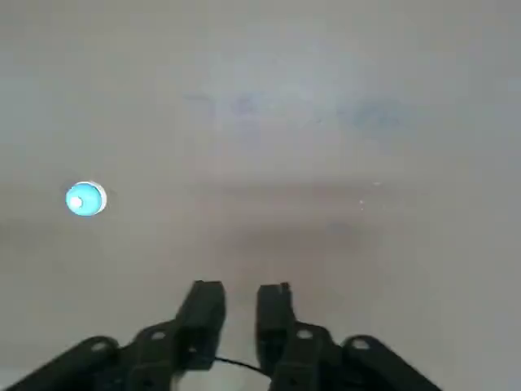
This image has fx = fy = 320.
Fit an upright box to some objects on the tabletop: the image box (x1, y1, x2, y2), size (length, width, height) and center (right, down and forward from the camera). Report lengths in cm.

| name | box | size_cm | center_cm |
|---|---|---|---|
| blue and white bottle | [66, 181, 107, 217] | [5.7, 5.6, 3.8] | [-31.0, 0.5, 55.7] |

